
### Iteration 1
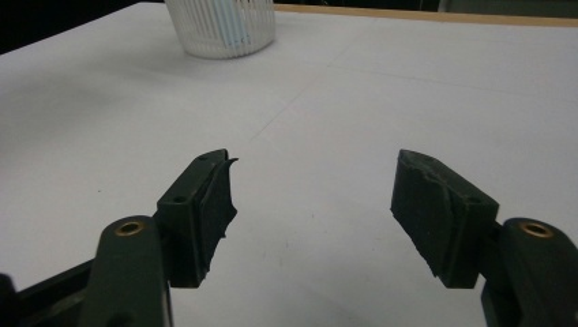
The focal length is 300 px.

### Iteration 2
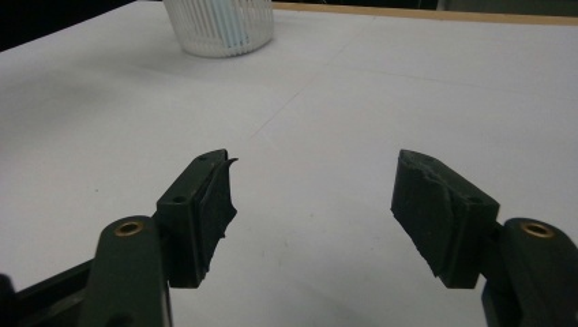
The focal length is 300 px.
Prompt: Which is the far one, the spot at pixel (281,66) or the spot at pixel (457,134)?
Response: the spot at pixel (281,66)

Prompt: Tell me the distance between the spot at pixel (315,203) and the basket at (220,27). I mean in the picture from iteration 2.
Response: 9.2 inches

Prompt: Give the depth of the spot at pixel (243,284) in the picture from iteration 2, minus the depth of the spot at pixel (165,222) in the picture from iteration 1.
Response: 3.0 inches

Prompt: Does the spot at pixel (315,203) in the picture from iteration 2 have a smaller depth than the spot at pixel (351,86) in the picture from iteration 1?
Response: yep

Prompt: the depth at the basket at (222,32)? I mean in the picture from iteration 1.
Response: 12.5 inches

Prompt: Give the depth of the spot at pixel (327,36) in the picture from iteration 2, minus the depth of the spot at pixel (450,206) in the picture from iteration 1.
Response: 11.1 inches

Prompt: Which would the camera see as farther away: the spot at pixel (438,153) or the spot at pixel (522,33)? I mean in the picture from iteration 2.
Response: the spot at pixel (522,33)

